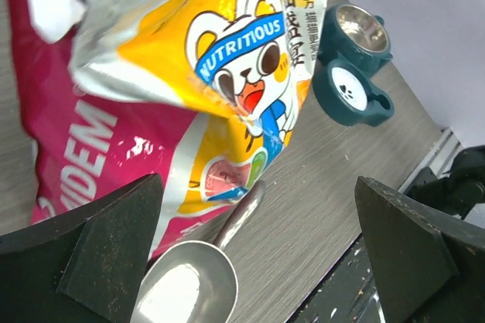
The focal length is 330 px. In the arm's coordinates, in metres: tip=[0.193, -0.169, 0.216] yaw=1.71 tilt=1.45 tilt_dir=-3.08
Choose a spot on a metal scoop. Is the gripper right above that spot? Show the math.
Metal scoop: pixel (189, 286)
Going straight down, the gripper lands at: (136, 262)
Error right in the image: about 0.053 m
Error up in the image: about -0.017 m
Image right, in the arm's axes = (cos(yaw), sin(yaw)) = (cos(1.71), sin(1.71)) = (-0.139, 0.990)
Image up, in the arm's axes = (-sin(yaw), cos(yaw)) = (-0.990, -0.139)
Move = error right * image right + error up * image up = 0.053 * (-0.139, 0.990) + (-0.017) * (-0.990, -0.139) = (0.009, 0.055) m
New position = tip + move = (0.193, -0.169) + (0.009, 0.055) = (0.202, -0.114) m
Distance to move = sqrt(0.009^2 + 0.055^2) = 0.056 m
Lined up (within 0.02 m)? 0.056 >= 0.02, so no
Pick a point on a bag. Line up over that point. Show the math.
Bag: pixel (144, 117)
Going straight down, the gripper lands at: (136, 262)
Error right in the image: about -0.045 m, after correcting for the viewing angle (in raw pixels, the point is right of the landing spot)
Error up in the image: about 0.044 m
Image right, in the arm's axes = (cos(yaw), sin(yaw)) = (cos(1.71), sin(1.71)) = (-0.139, 0.990)
Image up, in the arm's axes = (-sin(yaw), cos(yaw)) = (-0.990, -0.139)
Move = error right * image right + error up * image up = -0.045 * (-0.139, 0.990) + 0.044 * (-0.990, -0.139) = (-0.037, -0.051) m
New position = tip + move = (0.193, -0.169) + (-0.037, -0.051) = (0.156, -0.220) m
Distance to move = sqrt((-0.037)^2 + (-0.051)^2) = 0.063 m
Already lined up (within 0.02 m)? 0.063 >= 0.02, so no
